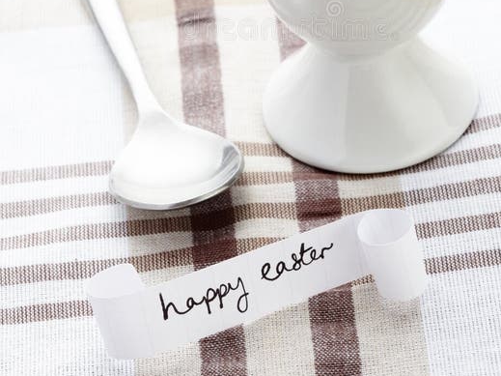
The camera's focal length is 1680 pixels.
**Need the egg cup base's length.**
49 mm

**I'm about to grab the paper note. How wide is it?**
13 mm

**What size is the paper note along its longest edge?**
68 mm

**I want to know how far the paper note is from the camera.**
348 mm

